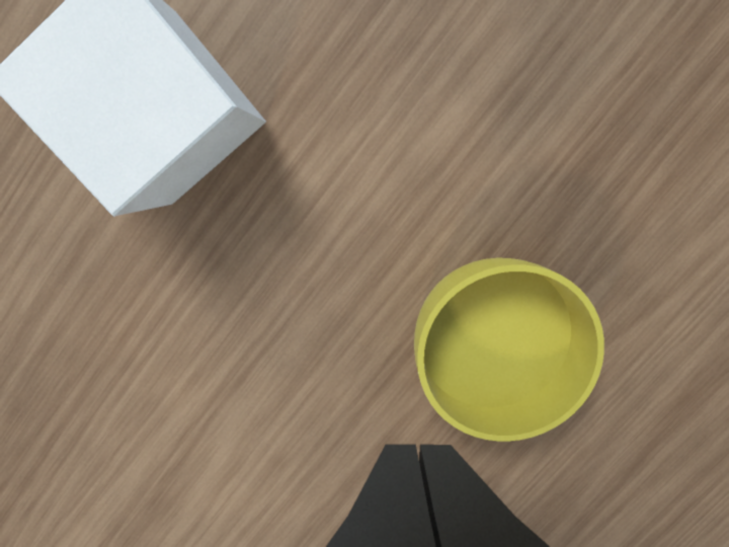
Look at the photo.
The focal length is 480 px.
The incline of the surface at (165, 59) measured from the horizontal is 0°.
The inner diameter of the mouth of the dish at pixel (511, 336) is 51 millimeters.
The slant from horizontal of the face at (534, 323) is 0°.
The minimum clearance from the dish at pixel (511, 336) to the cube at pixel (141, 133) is 71 millimeters.
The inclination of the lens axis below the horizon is 77°.
